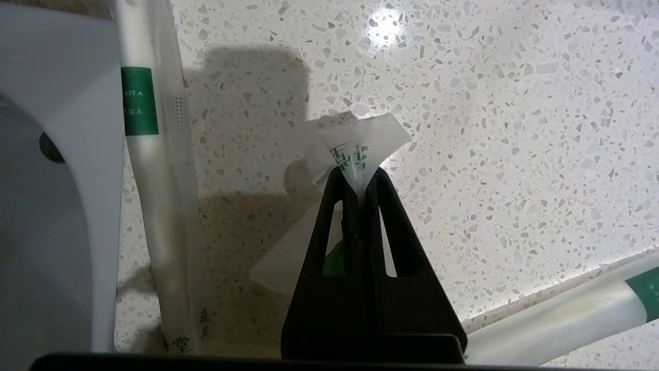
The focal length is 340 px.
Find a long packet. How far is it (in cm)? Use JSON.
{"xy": [154, 206], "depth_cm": 15.2}
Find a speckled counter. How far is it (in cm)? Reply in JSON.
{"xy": [514, 154], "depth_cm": 18.0}
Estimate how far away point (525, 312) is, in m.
0.189
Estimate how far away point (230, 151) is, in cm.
17.2
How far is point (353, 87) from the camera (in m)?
0.169
